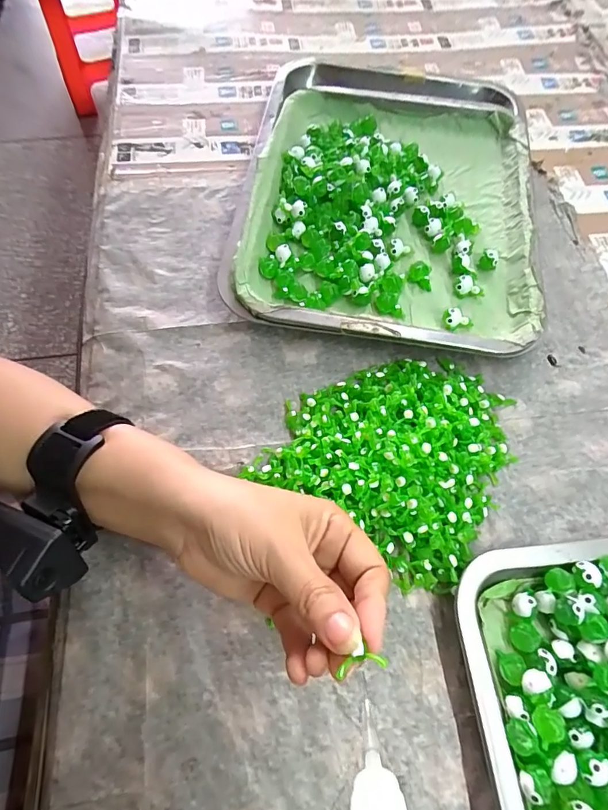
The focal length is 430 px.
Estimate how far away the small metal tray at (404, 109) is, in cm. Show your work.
Endpoints: (217, 284), (541, 286)
Actual size ≈ 30.7 cm
Size in the image = √((541 - 217)² + (286 - 284)²) = 324 px
Distance from the camera = focal length · actual size / size in the image = 430 · 30.7 / 324 = 40.7 cm
